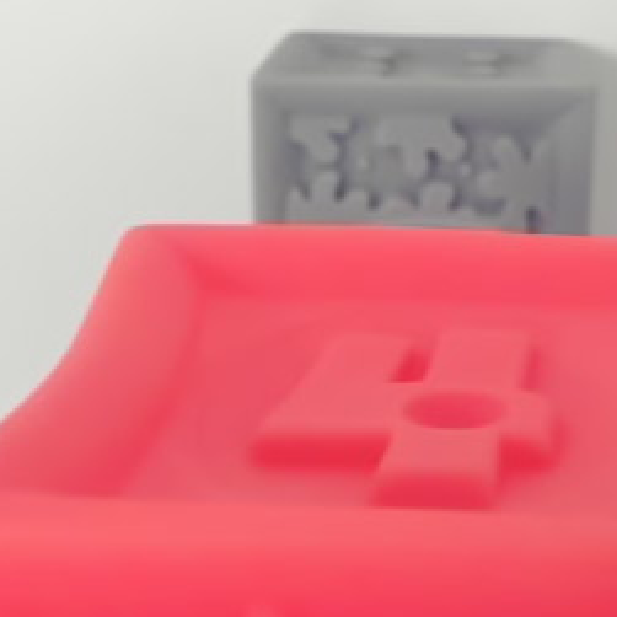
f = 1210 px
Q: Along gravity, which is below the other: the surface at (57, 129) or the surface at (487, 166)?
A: the surface at (57, 129)
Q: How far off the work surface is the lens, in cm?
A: ~24.6 cm
